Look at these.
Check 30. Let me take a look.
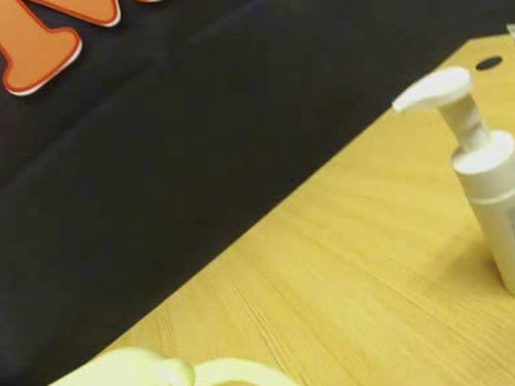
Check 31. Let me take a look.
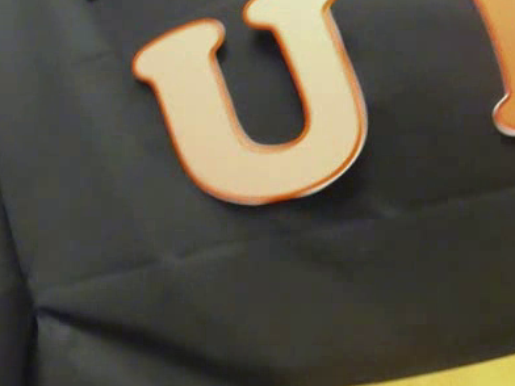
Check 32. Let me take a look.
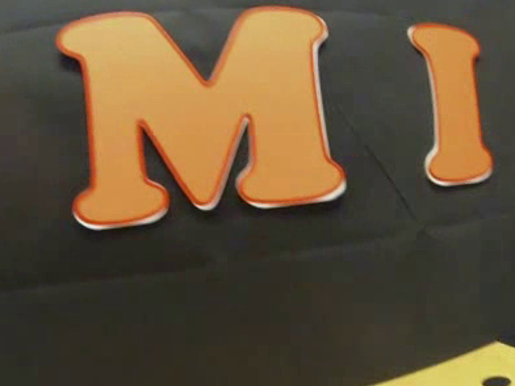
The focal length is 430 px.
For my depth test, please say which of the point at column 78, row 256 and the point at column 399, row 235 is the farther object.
the point at column 399, row 235
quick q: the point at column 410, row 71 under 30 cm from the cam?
no
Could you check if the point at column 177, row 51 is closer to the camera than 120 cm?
yes
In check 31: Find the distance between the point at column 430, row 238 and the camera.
49.8 cm
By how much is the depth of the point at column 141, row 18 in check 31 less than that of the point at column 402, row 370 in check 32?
8.4 cm
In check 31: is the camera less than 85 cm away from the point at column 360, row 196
yes
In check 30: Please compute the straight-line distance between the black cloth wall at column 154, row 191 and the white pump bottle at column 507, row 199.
48.4 cm
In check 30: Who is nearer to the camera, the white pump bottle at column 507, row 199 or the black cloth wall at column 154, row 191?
the white pump bottle
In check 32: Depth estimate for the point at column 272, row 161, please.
56.1 cm
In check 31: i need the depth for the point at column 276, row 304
56.8 cm
